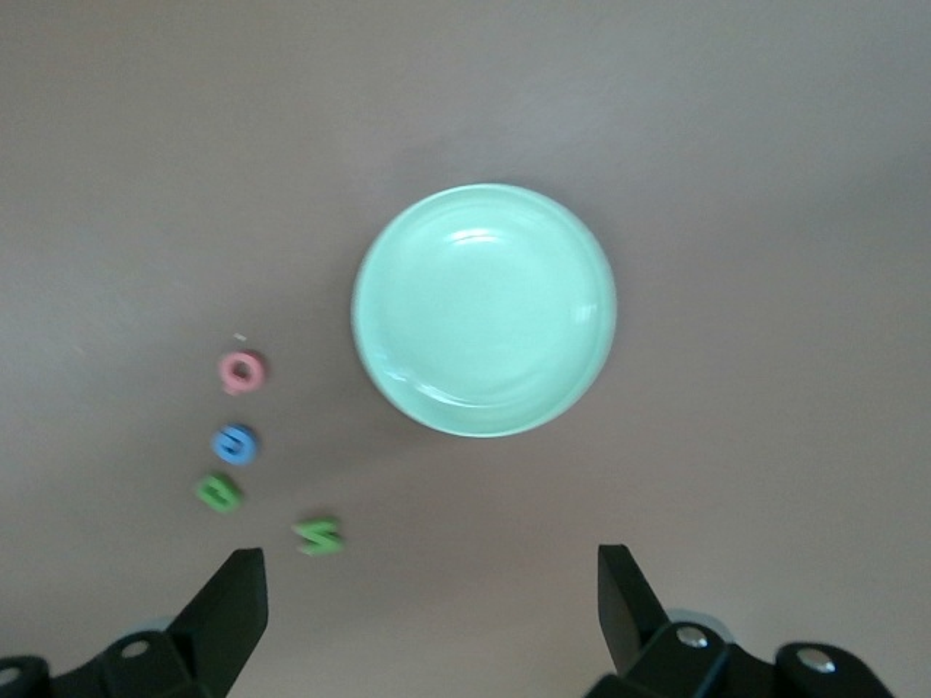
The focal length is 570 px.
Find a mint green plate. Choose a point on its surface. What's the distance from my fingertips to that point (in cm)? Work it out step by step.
Where the fingertips would meet: at (431, 556), depth ≈ 16.4 cm
Mint green plate: at (483, 301), depth ≈ 45.5 cm
Ahead = object depth - fingertip depth = 45.5 - 16.4 = 29.1 cm
Right of the fingertips ≈ 2.3 cm
Down from the fingertips ≈ -10.0 cm
Distance = sqrt(ahead^2 + right^2 + down^2) = sqrt(29.1^2 + 2.3^2 + (-10.0)^2) = 30.9 cm
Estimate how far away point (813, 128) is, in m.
0.43
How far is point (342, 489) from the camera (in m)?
0.50
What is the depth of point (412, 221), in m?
0.43
